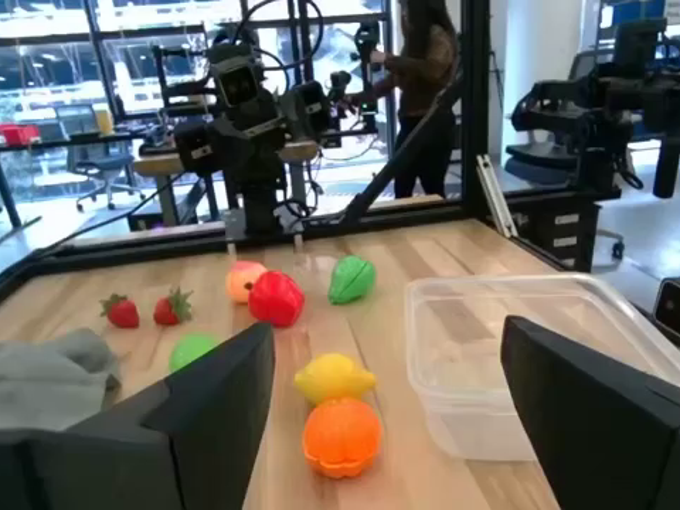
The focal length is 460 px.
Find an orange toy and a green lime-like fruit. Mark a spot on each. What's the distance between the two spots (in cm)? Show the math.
Orange toy: pixel (343, 432), depth ~ 29.3 cm
Green lime-like fruit: pixel (356, 271), depth ~ 52.8 cm
Offset in the image plane ~ 9.8 cm
Depth offset = 52.8 - 29.3 = 23.5 cm
Distance = sqrt(offset in the image plane**2 + depth offset**2) = sqrt(9.8**2 + 23.5**2) = 25.5 cm
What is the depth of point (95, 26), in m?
3.878
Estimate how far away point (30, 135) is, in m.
3.952
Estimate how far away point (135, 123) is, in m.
4.108
